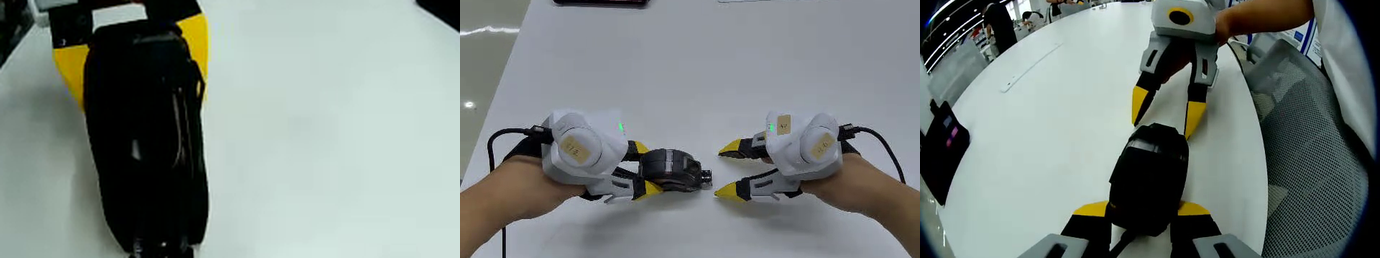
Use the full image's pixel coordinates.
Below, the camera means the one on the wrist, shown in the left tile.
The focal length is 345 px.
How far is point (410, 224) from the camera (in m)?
0.144
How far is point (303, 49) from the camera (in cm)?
32.2
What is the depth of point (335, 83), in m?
0.264
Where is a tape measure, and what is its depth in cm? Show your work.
Pixel: (146, 136)
Endpoints: (94, 157), (204, 152)
Span in pixels = sqrt((204 - 94)^2 + (157 - 152)^2) = 110 px
Physical span ≈ 4.7 cm
Depth = focal length * physical span / span in pixels = 345 * 4.7 / 110 = 14.7 cm
